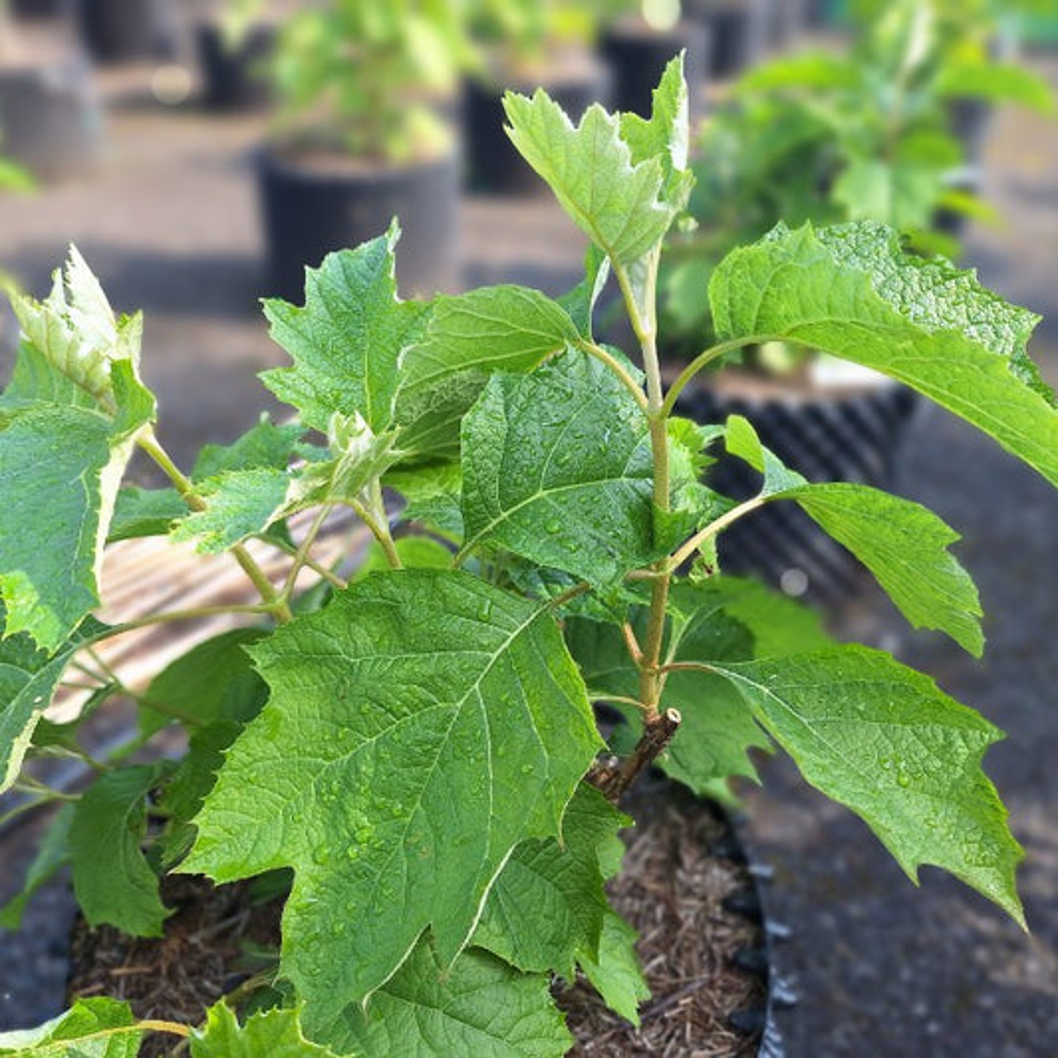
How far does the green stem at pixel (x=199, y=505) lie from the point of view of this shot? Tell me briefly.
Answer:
Depth: 73.7 centimeters.
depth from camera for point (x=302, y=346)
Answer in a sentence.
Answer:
It's 73.1 centimeters away.
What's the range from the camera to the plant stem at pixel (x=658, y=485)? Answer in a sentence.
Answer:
That's 71.0 centimeters.
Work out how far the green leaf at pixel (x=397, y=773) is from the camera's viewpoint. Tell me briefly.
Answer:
About 69.3 centimeters from the camera.
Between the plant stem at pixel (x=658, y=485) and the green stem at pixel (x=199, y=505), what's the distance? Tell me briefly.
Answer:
Roughly 17.2 centimeters in a straight line.
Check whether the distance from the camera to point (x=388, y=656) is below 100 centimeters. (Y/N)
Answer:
Y
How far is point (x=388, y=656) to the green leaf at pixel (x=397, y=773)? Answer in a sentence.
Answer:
They're about 4.2 centimeters apart.
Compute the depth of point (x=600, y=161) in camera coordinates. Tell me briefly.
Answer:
65.2 centimeters or so.
